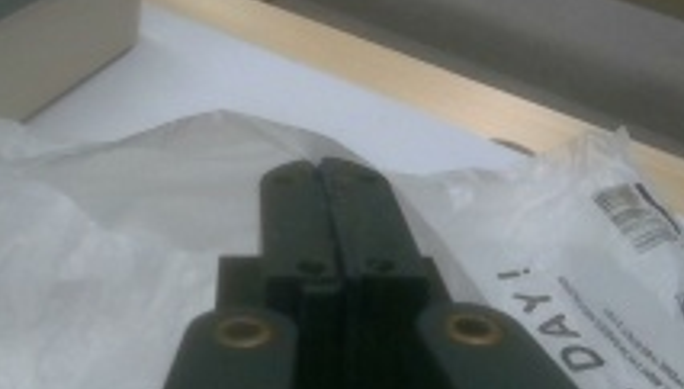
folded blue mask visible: false
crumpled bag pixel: [605, 348]
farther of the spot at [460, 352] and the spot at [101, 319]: the spot at [101, 319]
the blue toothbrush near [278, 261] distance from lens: no blue toothbrush in this image
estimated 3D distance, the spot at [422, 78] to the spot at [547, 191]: 0.180 m
